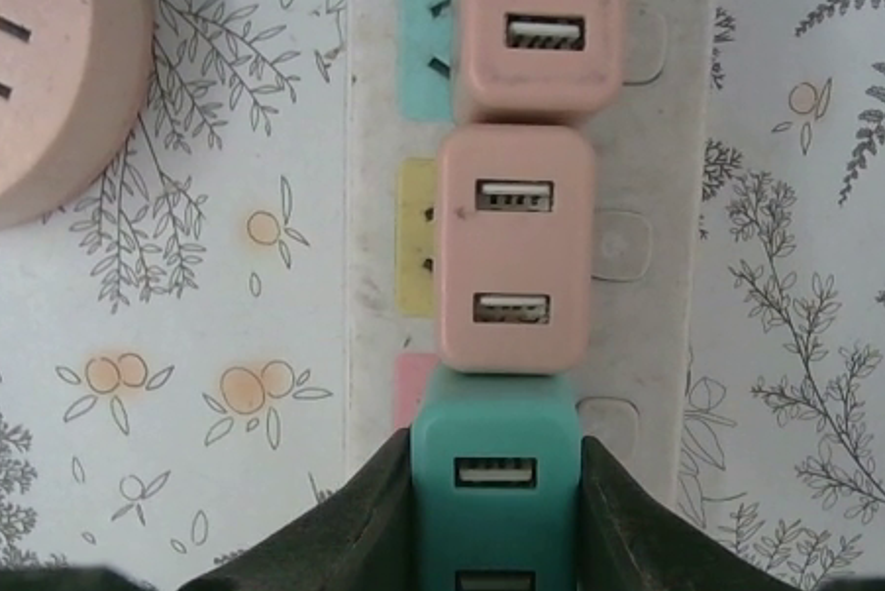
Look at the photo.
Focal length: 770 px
<question>If the image were flipped top-to-bottom, would the dark teal square plug seen at (495, 550) lie to the left or right of the long white plastic power strip?</question>
<answer>left</answer>
<question>To have a horizontal scan of the image reach the long white plastic power strip before the pale pink square plug seen at (515, 246), should it begin at the left or right edge?</question>
<answer>right</answer>
